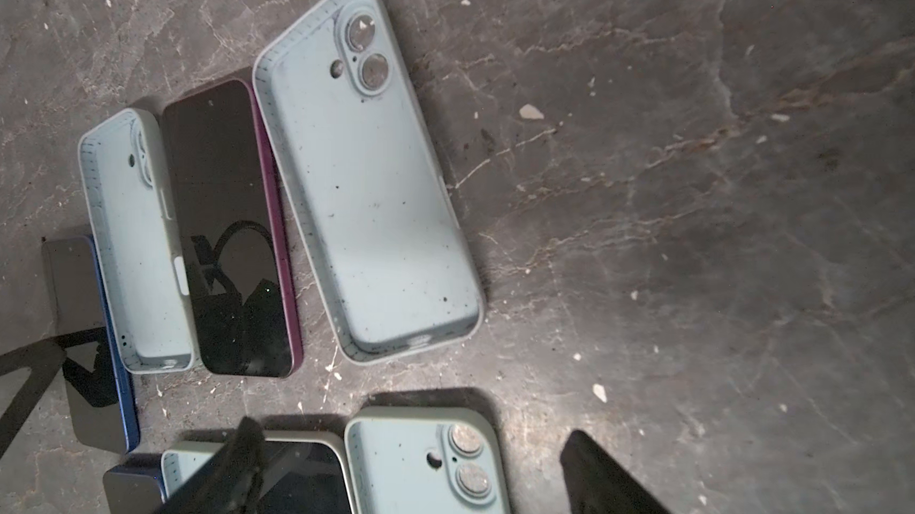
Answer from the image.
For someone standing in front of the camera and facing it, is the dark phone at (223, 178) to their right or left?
right

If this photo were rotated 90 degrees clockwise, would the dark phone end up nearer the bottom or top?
top

